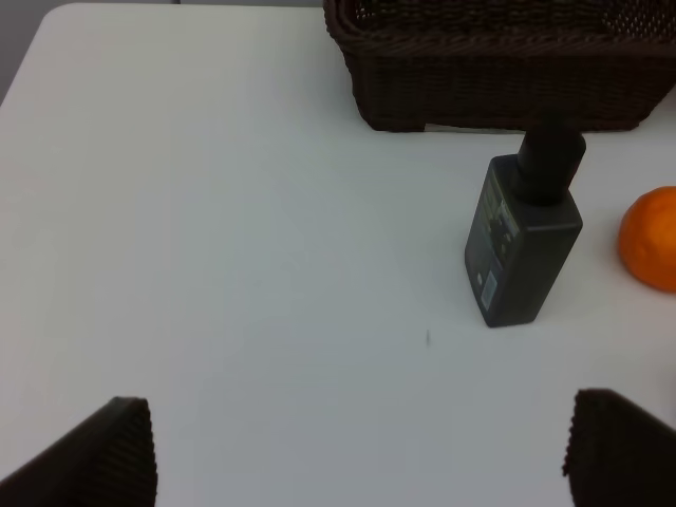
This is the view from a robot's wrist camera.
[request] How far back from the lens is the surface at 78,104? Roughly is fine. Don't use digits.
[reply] Fifty-eight centimetres.
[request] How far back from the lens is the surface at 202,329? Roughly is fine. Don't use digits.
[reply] Forty-three centimetres.
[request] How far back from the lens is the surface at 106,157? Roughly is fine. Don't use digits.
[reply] Fifty-four centimetres.
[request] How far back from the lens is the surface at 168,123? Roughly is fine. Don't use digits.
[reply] Fifty-seven centimetres.
